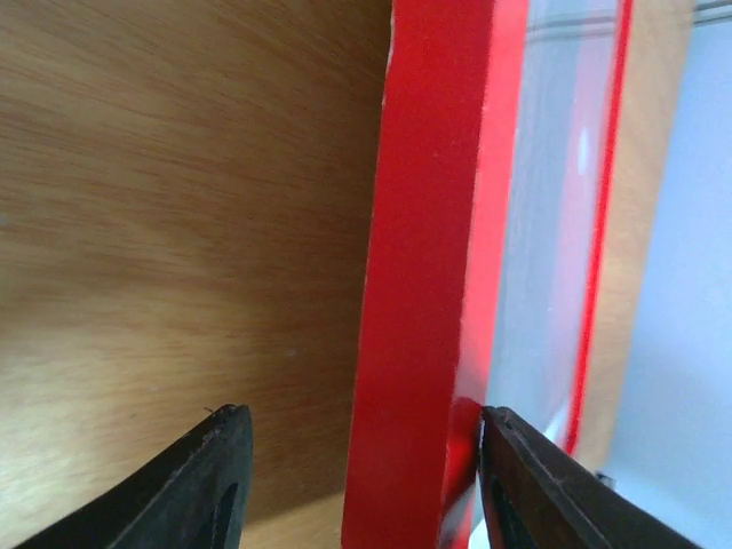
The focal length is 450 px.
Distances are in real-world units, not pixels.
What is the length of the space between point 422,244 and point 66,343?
9.6 cm

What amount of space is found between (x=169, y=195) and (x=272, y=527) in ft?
0.449

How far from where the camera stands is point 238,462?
0.092 m

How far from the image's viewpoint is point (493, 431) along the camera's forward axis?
8.8 cm

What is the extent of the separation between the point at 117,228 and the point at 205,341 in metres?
0.045

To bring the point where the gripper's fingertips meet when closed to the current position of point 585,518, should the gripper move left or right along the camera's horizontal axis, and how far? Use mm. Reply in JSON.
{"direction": "right", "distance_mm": 27}

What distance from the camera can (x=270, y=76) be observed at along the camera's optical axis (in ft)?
0.485

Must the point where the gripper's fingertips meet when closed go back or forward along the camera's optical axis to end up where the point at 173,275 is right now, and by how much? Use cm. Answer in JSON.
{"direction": "forward", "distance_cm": 3.8}

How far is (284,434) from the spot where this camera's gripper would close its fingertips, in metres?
0.092

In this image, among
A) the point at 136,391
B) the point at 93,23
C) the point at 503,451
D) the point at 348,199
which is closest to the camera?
the point at 503,451

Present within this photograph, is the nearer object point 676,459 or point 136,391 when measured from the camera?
point 136,391

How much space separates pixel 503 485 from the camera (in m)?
0.083

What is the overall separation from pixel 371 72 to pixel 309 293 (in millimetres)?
93

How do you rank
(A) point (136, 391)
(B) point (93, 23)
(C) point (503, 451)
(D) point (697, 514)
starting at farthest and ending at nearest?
(D) point (697, 514)
(A) point (136, 391)
(B) point (93, 23)
(C) point (503, 451)

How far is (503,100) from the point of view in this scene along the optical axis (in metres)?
0.086

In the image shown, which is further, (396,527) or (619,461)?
(619,461)

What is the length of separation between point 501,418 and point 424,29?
7.5cm

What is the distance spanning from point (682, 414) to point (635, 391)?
6.3 centimetres

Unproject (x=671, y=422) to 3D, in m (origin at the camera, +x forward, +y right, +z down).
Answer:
(0.643, 0.449, 0.220)

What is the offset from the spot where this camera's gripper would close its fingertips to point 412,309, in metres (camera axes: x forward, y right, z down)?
(-0.010, 0.009, -0.027)

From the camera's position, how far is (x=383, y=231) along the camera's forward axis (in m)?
0.088

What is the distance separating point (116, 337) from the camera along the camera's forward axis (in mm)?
124

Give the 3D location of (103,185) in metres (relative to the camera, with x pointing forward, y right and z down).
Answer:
(0.116, -0.068, -0.022)

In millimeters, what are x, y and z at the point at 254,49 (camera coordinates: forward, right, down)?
(142, -34, -71)

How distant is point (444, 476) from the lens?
0.083m

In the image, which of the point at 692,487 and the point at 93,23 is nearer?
the point at 93,23

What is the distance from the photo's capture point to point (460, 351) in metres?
0.081
